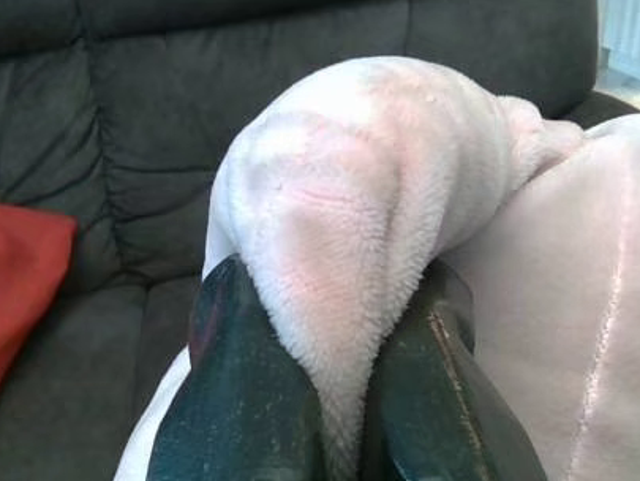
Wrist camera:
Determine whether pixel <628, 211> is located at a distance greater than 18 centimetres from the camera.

No.

